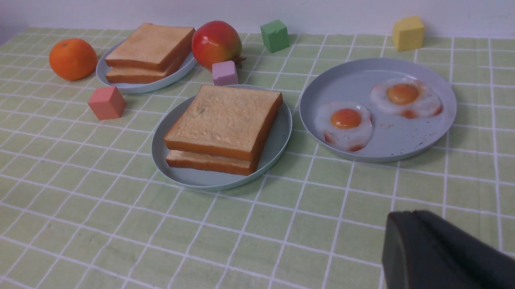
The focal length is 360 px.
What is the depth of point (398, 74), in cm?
50.6
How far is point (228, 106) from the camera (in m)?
0.47
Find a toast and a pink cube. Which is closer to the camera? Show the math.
Toast: at (222, 127), depth ≈ 43.7 cm
Pink cube: at (106, 102), depth ≈ 54.2 cm
Compare the depths: 43.7 < 54.2
Answer: toast
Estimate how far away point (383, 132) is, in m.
0.44
